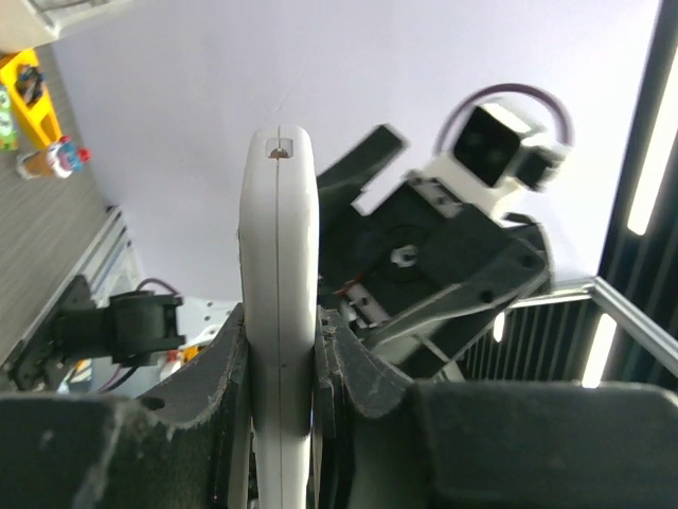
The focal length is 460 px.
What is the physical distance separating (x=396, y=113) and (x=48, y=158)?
53.0cm

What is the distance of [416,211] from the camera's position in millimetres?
306

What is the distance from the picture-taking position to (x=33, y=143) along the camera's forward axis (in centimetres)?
52.1

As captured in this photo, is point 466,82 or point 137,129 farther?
point 466,82

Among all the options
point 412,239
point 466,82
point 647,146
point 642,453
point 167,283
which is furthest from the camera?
point 647,146

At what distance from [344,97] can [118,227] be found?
449mm

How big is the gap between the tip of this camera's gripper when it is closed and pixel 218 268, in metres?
0.758

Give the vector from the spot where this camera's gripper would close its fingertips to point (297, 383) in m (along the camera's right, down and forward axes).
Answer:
(0.006, 0.013, -0.036)

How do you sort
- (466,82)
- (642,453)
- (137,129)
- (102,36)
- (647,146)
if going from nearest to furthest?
(642,453), (102,36), (137,129), (466,82), (647,146)

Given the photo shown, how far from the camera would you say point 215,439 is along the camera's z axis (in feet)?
0.239

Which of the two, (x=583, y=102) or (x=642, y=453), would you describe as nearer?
(x=642, y=453)

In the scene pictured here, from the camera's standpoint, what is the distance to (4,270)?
1.470 ft

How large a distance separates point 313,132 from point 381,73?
0.143 m

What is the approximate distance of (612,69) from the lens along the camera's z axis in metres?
0.798

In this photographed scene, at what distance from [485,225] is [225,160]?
58.6 centimetres

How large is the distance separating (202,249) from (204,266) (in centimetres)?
3.7

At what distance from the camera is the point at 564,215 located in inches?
36.33

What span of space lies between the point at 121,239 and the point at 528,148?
0.708m

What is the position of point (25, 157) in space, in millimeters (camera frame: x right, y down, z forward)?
(-365, -114, 500)

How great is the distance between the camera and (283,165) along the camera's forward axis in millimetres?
103

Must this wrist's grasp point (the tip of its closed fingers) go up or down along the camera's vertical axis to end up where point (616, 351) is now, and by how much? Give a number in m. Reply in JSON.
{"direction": "down", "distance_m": 0.515}

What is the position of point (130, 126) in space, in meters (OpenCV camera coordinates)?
(-0.341, -0.210, 0.720)

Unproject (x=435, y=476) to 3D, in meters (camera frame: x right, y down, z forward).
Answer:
(0.007, 0.017, 0.036)

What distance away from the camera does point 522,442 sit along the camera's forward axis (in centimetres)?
3.3

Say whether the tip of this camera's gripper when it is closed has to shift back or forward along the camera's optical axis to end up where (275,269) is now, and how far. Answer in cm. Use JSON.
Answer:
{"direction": "back", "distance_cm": 4.8}

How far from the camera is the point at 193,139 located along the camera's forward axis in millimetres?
747

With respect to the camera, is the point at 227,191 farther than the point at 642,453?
Yes
